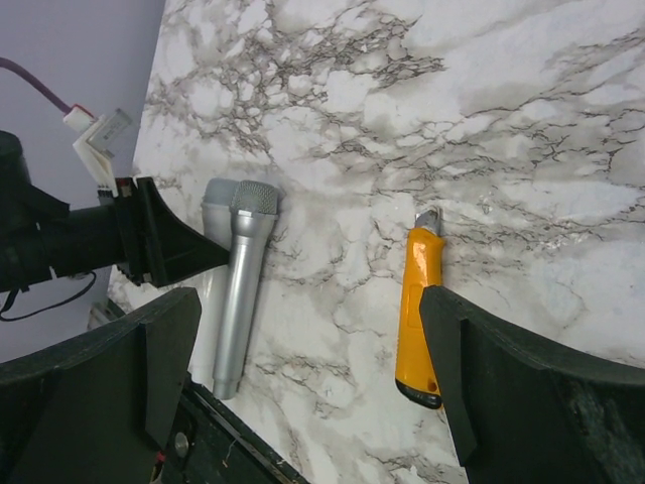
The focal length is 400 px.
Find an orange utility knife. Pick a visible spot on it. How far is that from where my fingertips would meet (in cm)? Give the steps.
Where the fingertips would meet: at (308, 296), depth ≈ 14.9 cm
Orange utility knife: at (417, 383), depth ≈ 27.4 cm
Ahead = object depth − fingertip depth = 27.4 − 14.9 = 12.5 cm
Right of the fingertips ≈ 7.0 cm
Down from the fingertips ≈ 7.7 cm
Distance = √(ahead² + right² + down²) = √(12.5² + 7.0² + 7.7²) = 16.3 cm
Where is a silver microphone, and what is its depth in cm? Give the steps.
Location: (254, 206)
Edges: (222, 399), (258, 182)
Size in the image = √((258 − 222)² + (399 − 182)²) = 220 px
True size ≈ 23.2 cm
Depth = focal length × true size / size in the image = 400 × 23.2 / 220 = 42.2 cm
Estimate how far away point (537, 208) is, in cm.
25.6
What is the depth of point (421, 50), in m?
0.32
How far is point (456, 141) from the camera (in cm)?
29.8
